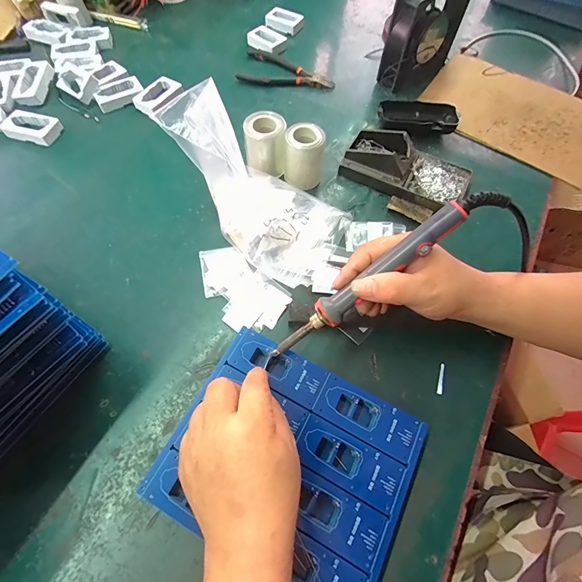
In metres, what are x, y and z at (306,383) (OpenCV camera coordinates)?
(0.014, 0.086, 0.310)

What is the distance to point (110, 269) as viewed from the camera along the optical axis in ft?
1.242

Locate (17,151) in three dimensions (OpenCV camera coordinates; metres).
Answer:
(-0.376, -0.191, 0.458)

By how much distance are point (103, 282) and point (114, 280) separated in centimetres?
1.2

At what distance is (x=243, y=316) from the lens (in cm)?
35.3

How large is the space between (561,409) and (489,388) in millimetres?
757

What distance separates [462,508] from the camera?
11.36 inches

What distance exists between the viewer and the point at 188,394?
32.1cm

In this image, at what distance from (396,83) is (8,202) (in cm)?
57.4

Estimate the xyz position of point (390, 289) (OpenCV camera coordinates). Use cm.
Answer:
(7.6, -0.1, 25.4)

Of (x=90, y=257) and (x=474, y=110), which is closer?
(x=90, y=257)

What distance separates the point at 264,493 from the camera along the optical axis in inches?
8.48

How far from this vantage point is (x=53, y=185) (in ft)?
1.414

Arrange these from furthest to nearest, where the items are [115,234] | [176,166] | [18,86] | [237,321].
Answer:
[18,86] > [176,166] > [115,234] > [237,321]

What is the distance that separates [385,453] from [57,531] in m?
0.277

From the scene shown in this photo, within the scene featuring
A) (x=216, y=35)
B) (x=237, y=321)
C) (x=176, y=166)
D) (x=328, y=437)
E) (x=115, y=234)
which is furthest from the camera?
(x=216, y=35)

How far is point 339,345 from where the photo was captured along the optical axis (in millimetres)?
347

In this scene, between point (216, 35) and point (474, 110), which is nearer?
point (474, 110)

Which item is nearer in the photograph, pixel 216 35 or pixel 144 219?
pixel 144 219

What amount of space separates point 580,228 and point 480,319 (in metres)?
1.133

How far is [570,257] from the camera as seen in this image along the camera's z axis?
1.259 metres

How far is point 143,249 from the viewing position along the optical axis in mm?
391

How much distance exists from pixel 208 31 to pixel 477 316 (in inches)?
26.07
